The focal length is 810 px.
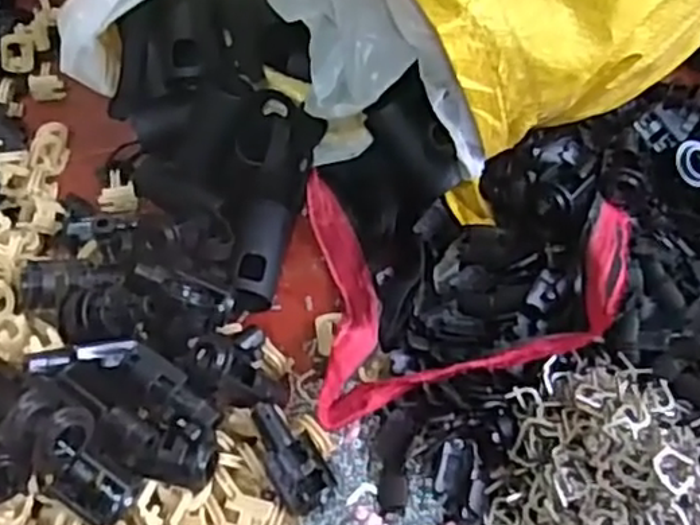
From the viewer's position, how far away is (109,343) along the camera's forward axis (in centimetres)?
39.9

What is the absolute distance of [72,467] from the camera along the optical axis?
14.27 inches

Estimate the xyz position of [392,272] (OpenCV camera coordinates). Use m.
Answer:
(0.025, 0.006, 0.481)

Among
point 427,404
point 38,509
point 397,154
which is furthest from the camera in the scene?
point 397,154

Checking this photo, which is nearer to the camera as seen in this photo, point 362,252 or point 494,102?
point 494,102

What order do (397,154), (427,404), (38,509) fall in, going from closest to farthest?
(38,509) → (427,404) → (397,154)

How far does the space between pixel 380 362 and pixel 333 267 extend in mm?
72

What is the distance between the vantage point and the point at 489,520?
1.321 feet

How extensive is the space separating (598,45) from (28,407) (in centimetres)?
29.3

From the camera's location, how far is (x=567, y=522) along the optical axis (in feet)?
1.258

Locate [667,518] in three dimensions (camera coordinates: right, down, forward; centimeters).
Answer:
(14.6, 11.7, 38.0)

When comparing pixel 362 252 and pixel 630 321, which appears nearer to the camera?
pixel 630 321

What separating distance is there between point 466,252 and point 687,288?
0.122m

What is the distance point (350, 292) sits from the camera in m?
0.471

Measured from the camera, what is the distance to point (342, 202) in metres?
0.495

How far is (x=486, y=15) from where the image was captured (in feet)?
1.199

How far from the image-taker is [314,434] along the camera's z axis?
0.401m

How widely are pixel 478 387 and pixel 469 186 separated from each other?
0.123m

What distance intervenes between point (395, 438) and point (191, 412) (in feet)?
0.346

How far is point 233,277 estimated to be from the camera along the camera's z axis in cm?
44.5

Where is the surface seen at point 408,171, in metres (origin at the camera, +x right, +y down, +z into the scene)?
(0.034, -0.053, 0.471)

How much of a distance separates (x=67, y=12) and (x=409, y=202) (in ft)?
0.711
